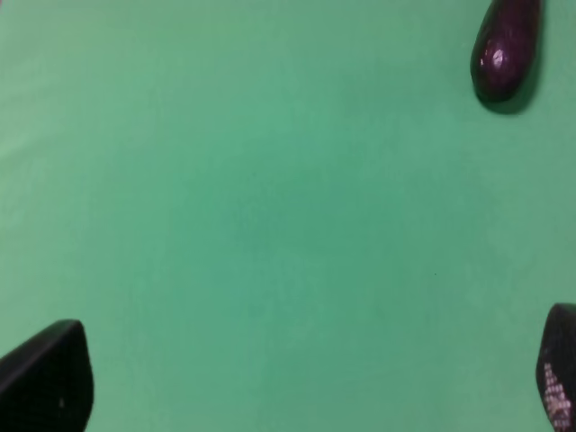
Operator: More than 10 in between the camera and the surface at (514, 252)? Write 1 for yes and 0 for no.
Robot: 1
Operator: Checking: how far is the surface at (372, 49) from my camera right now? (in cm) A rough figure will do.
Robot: 44 cm, roughly.
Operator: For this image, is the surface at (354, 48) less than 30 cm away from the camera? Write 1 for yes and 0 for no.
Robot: 0
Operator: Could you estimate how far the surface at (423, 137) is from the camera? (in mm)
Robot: It's roughly 405 mm from the lens.
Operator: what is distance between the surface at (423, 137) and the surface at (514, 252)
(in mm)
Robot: Approximately 104 mm.
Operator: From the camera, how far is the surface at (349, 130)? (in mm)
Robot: The camera is 408 mm from the surface at (349, 130).
